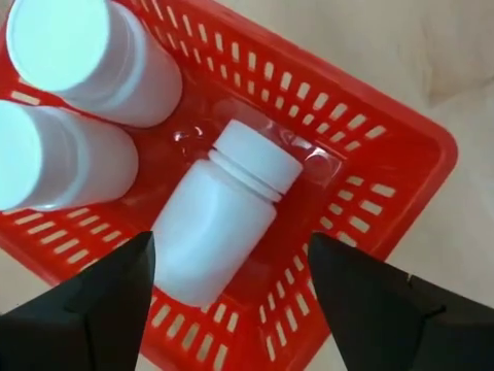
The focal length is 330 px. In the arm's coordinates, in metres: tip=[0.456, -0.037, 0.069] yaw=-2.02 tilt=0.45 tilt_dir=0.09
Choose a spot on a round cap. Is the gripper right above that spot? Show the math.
Round cap: at (255, 154)
Where the gripper would land: (240, 240)
Gap right in the image ≈ 0.006 m
Gap up in the image ≈ 0.033 m
Image right, in the arm's axes = (cos(yaw), sin(yaw)) = (cos(-2.02), sin(-2.02)) = (-0.434, -0.901)
Image up, in the arm's axes = (-sin(yaw), cos(yaw)) = (0.901, -0.434)
Move = gap right * image right + gap up * image up = 0.006 * (-0.434, -0.901) + 0.033 * (0.901, -0.434) = (0.027, -0.020) m
Goal = tip + move = (0.456, -0.037) + (0.027, -0.020) = (0.483, -0.057) m
Length of the move = sqrt(0.027^2 + (-0.020)^2) = 0.034 m
Lined up (within 0.02 m)? 0.034 >= 0.02, so no
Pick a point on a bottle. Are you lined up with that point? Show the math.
Bottle: at (218, 212)
Where the gripper would land: (240, 240)
Gap right in the image ≈ -0.007 m
Gap up in the image ≈ 0.011 m
Image right, in the arm's axes = (cos(yaw), sin(yaw)) = (cos(-2.02), sin(-2.02)) = (-0.434, -0.901)
Image up, in the arm's axes = (-sin(yaw), cos(yaw)) = (0.901, -0.434)
Move = gap right * image right + gap up * image up = -0.007 * (-0.434, -0.901) + 0.011 * (0.901, -0.434) = (0.013, 0.002) m
Goal = tip + move = (0.456, -0.037) + (0.013, 0.002) = (0.469, -0.035) m
Length of the move = sqrt(0.013^2 + 0.002^2) = 0.013 m
Lined up (within 0.02 m)? 0.013 < 0.02, so yes
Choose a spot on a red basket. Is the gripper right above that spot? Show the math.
Red basket: at (259, 331)
Where the gripper would land: (240, 240)
Gap right in the image ≈ 0.005 m
Gap up in the image ≈ -0.043 m
Image right, in the arm's axes = (cos(yaw), sin(yaw)) = (cos(-2.02), sin(-2.02)) = (-0.434, -0.901)
Image up, in the arm's axes = (-sin(yaw), cos(yaw)) = (0.901, -0.434)
Move = gap right * image right + gap up * image up = 0.005 * (-0.434, -0.901) + (-0.043) * (0.901, -0.434) = (-0.041, 0.014) m
Goal = tip + move = (0.456, -0.037) + (-0.041, 0.014) = (0.415, -0.023) m
Length of the move = sqrt((-0.041)^2 + 0.014^2) = 0.043 m
Lined up (within 0.02 m)? 0.043 >= 0.02, so no
